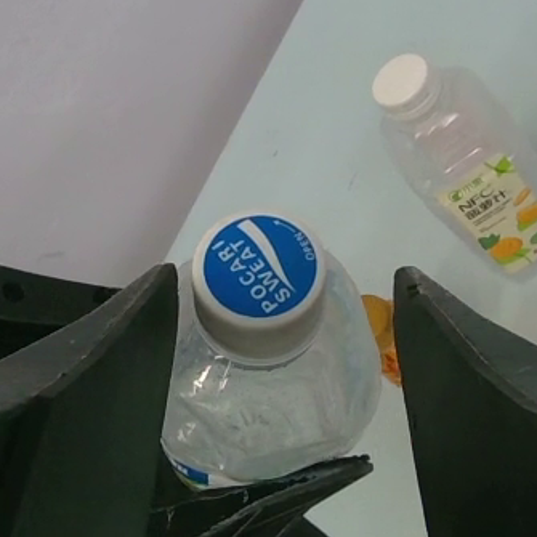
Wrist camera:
Input: Splitting the image down the middle, would the right piece hold more or less of the white cap at (401, 80) than the left piece?
Output: more
Input: Which half of the frame is the worse place to drop a tool that must not touch the small slim bottle at (475, 183), right or left?
Output: right
Input: If I widen the canvas only on the side where the small slim bottle at (475, 183) lies relative to the gripper, do I extend the left or right edge?
Output: right
Input: For a loop over y counting up from 0 in top-left-origin pixel coordinates, which is reached first, the white cap at (401, 80) or the small slim bottle at (475, 183)?
Output: the white cap
